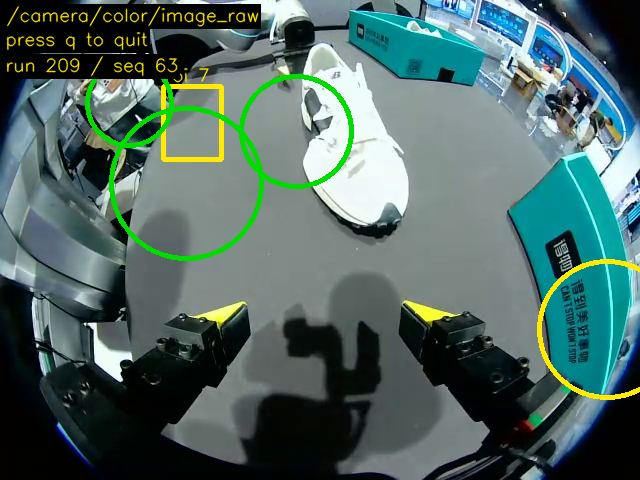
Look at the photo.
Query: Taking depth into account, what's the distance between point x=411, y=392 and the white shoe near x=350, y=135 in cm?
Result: approx. 28.1 cm
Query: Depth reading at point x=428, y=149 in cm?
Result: approx. 29.6 cm
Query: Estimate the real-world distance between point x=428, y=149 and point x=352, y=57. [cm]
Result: approx. 42.3 cm
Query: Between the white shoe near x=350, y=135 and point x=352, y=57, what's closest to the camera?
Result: the white shoe near x=350, y=135
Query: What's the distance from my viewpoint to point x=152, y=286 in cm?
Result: approx. 21.2 cm
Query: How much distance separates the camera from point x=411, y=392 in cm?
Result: approx. 16.1 cm
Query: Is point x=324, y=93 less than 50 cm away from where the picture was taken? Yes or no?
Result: yes
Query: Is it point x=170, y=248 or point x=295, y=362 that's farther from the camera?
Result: point x=170, y=248
